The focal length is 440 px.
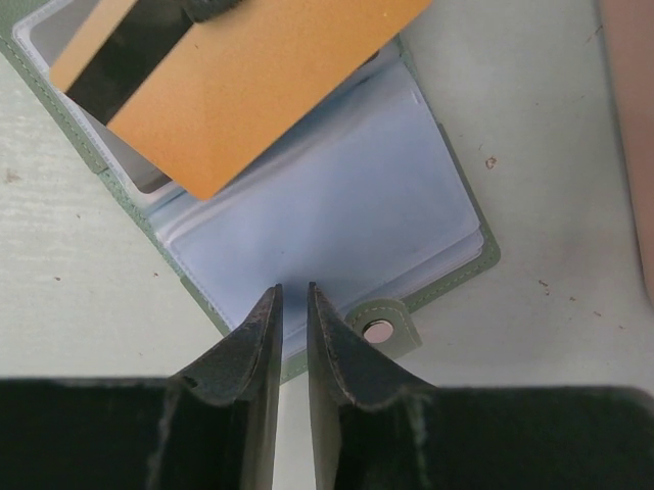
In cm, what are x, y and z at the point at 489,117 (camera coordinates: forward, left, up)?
(15.6, -5.6, 4.4)

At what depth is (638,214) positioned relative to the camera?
170 mm

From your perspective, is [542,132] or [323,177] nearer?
[323,177]

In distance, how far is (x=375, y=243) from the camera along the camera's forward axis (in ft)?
0.49

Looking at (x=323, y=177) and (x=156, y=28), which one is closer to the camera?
(x=156, y=28)

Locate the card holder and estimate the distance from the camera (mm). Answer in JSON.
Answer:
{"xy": [341, 204], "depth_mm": 143}

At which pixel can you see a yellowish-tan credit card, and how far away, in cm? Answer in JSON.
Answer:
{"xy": [259, 82], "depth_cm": 11.1}

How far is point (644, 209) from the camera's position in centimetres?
16.5

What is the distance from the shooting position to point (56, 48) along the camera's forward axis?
4.78 inches

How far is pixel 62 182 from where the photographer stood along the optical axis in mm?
136

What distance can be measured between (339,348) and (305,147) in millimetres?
68

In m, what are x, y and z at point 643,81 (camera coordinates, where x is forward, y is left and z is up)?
(0.141, -0.097, 0.051)

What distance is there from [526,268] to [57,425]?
0.18 metres

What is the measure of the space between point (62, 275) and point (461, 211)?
0.452ft

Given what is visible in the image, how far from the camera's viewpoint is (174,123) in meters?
0.12

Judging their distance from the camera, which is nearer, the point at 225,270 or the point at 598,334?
the point at 225,270

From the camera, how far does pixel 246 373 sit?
0.08 meters

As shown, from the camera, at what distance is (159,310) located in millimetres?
156

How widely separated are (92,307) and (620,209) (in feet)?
0.66
